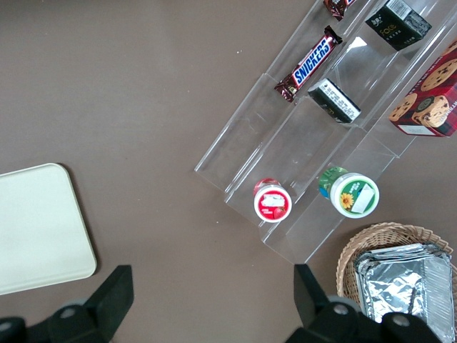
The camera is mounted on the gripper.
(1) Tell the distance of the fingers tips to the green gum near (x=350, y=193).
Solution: 23.8 centimeters
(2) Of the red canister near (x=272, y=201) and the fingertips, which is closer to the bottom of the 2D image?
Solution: the fingertips
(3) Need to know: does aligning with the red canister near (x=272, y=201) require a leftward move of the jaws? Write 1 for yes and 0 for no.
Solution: 0
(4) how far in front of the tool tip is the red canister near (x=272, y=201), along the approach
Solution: 24.8 centimeters
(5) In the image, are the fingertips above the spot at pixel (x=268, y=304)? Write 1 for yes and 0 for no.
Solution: 1
